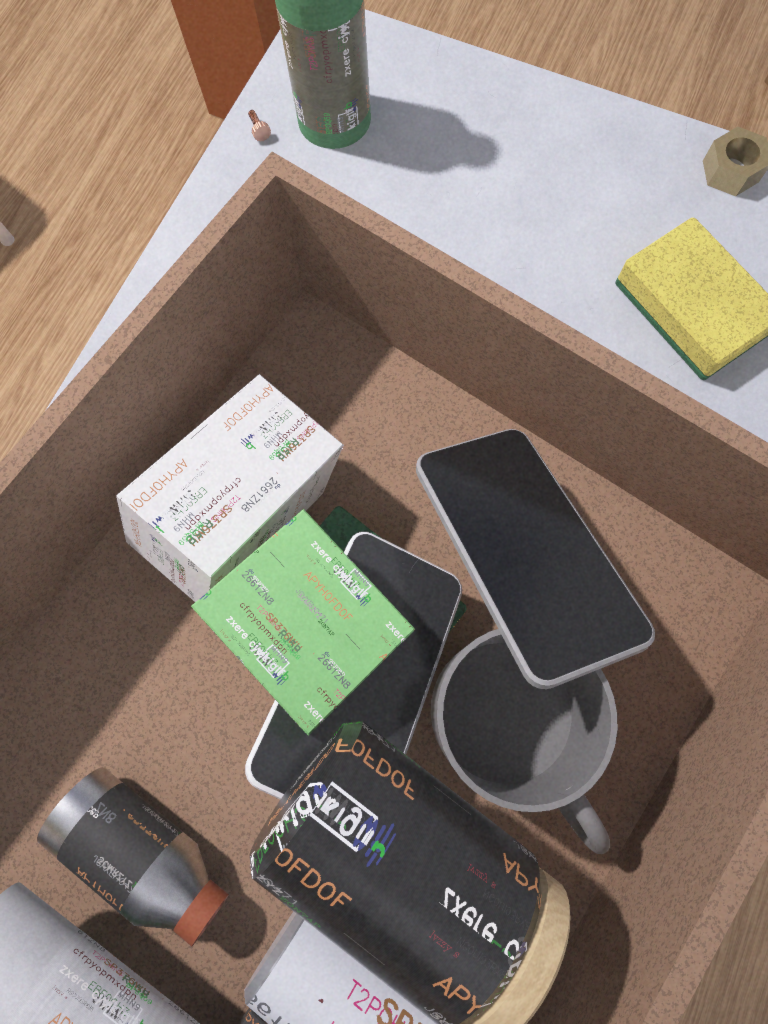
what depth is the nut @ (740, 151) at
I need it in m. About 0.522 m.
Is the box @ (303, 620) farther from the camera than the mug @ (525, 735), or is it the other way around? The mug.
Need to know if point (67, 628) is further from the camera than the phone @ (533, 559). Yep.
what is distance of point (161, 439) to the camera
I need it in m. About 0.457 m.
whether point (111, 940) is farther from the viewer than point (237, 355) Nope.
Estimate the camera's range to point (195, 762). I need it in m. About 0.428 m.
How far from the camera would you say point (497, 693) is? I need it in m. About 0.429 m.
